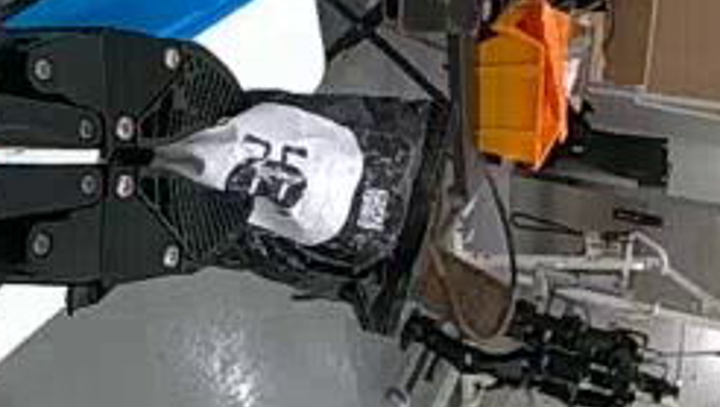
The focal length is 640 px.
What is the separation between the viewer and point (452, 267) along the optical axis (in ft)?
7.263

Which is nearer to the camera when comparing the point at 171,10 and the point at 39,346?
the point at 171,10

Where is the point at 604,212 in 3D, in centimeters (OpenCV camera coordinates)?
(190.8, 7.3, 477.2)

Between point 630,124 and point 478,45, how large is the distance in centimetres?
411.5

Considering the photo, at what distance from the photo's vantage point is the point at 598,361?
2866 mm

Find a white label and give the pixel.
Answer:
(308, 168)

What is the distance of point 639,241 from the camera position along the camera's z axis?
338.6 cm

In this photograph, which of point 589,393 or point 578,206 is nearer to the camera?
point 589,393

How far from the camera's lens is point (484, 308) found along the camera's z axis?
2.114 metres

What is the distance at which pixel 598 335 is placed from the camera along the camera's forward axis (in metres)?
2.888

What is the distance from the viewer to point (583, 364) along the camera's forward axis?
2944mm

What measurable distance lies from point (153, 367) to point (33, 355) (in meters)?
0.382

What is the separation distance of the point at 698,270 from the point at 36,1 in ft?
16.862

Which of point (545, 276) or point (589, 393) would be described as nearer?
point (589, 393)

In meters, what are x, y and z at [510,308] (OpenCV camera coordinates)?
(0.513, 0.355, 2.130)

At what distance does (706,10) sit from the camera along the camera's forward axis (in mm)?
3000

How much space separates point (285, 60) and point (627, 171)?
4520 millimetres

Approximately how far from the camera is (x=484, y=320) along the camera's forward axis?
2.078m
